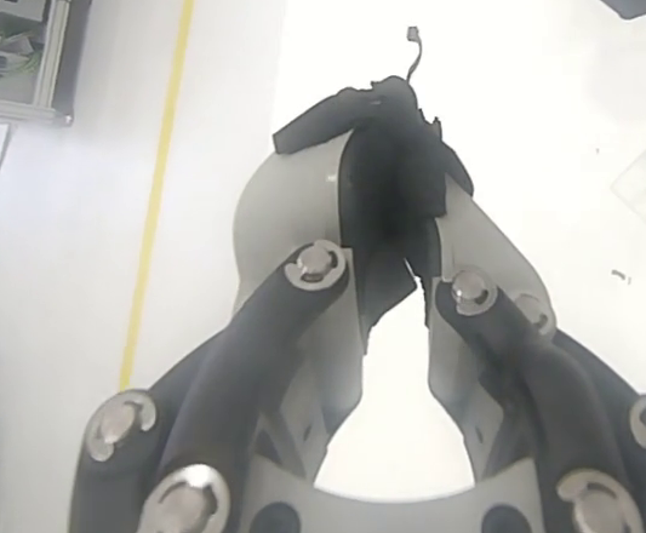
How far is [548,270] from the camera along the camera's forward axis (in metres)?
0.342

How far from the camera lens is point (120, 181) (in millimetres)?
2535

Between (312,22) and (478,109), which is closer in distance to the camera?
(478,109)

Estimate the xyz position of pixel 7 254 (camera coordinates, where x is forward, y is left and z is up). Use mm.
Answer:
(3607, 1850, 138)

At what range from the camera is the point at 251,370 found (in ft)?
0.283

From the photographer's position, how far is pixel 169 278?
86.41 inches

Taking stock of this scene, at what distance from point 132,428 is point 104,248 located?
271.3cm

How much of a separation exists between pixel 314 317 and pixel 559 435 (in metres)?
0.040

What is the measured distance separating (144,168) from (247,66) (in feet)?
2.562

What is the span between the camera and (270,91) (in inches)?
67.60

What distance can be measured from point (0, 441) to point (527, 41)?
12.355ft

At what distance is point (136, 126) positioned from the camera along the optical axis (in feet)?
8.049

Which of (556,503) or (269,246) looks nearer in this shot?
(556,503)

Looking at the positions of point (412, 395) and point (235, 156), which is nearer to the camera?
point (412, 395)

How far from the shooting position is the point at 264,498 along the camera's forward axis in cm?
7.3

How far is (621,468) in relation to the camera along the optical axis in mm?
71

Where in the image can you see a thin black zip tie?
(413,51)

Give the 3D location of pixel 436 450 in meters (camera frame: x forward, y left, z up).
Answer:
(0.417, -0.086, -0.125)
